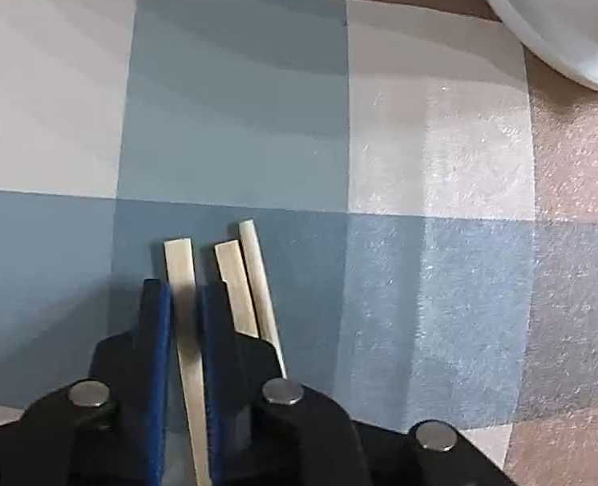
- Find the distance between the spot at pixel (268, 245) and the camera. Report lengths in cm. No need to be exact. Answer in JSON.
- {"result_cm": 13}
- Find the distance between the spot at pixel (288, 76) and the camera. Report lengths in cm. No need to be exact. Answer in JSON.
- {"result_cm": 13}
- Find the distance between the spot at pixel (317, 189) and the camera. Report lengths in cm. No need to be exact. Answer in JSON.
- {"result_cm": 13}
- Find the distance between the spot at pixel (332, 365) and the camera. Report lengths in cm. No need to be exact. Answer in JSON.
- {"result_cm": 13}
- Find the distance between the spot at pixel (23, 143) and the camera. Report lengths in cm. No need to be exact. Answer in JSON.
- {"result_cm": 12}
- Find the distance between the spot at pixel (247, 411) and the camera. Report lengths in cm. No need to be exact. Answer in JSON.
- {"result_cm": 8}
